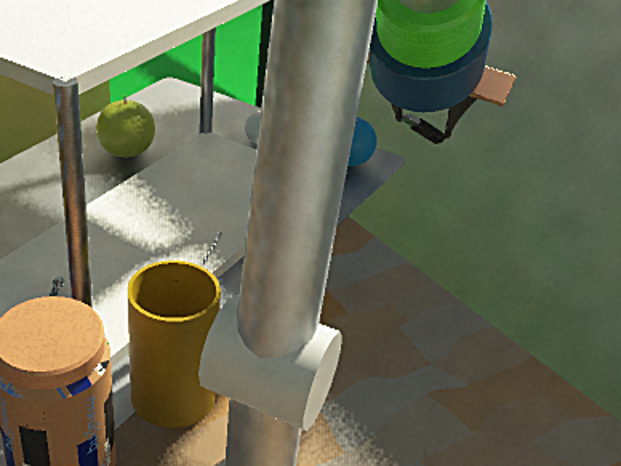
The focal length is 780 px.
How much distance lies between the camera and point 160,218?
30.61 inches

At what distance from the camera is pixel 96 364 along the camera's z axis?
1.526ft

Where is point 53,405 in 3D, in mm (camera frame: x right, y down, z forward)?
(-153, 104, 450)

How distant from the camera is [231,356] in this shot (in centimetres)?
41.4

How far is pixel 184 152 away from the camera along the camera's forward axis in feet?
2.911

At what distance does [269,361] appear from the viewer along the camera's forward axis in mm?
409

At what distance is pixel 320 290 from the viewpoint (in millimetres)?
400

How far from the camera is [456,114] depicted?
0.633 metres

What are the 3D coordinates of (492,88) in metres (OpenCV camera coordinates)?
(0.124, -0.101, 0.575)

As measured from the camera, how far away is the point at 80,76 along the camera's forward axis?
460 millimetres

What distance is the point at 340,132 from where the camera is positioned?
1.155 feet

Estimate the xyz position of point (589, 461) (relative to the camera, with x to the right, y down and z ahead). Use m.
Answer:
(0.196, 0.164, 0.616)
